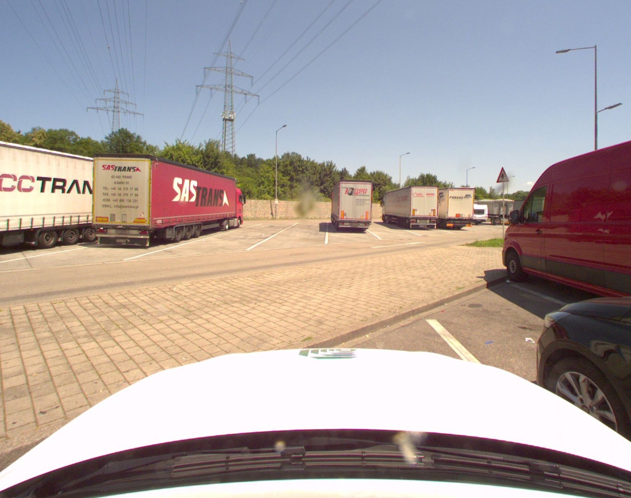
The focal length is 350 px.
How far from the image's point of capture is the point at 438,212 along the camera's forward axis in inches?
1232

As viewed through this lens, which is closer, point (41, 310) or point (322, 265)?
point (41, 310)

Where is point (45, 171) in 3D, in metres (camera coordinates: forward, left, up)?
(14.37, 11.00, 3.16)

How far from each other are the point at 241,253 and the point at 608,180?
39.0 ft

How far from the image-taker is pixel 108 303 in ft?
18.8

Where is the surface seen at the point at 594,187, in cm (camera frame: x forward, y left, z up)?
(525, -430, 93)

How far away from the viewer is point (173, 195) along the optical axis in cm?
1717

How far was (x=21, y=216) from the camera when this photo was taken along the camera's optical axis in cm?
1356

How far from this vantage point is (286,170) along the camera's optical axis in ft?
180

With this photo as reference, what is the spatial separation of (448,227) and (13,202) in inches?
1328

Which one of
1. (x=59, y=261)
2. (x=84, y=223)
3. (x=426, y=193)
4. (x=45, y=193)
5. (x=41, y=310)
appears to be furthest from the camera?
(x=426, y=193)

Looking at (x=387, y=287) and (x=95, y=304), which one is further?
(x=387, y=287)

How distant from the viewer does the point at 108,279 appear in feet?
28.3

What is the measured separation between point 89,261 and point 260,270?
6.77 m

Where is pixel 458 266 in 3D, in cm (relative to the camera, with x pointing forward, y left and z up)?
(940, -383, -46)

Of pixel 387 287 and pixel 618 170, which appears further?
pixel 387 287

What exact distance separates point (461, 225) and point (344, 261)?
26.1 m

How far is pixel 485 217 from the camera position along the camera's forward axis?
43551mm

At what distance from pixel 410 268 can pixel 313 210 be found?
148 ft

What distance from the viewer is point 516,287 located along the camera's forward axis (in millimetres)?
7317

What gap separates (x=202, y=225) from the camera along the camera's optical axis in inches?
843

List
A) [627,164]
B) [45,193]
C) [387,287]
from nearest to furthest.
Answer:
[627,164] < [387,287] < [45,193]

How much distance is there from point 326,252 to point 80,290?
892cm
